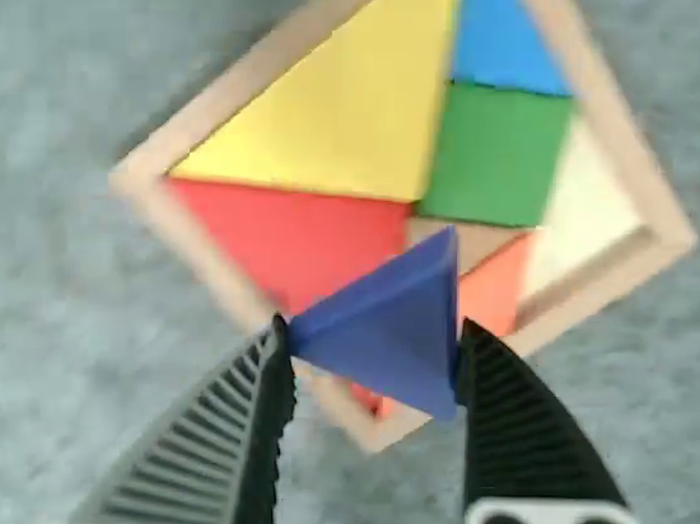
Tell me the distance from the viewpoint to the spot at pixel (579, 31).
The camera is 15.3cm from the spot at pixel (579, 31).
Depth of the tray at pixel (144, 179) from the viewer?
Around 17.2cm.
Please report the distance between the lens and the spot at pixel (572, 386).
That's 18.6cm.
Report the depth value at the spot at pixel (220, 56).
Its depth is about 16.3cm.
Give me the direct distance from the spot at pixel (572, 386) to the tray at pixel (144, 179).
I'd say 14.9cm.
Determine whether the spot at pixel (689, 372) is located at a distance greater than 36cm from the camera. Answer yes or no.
no
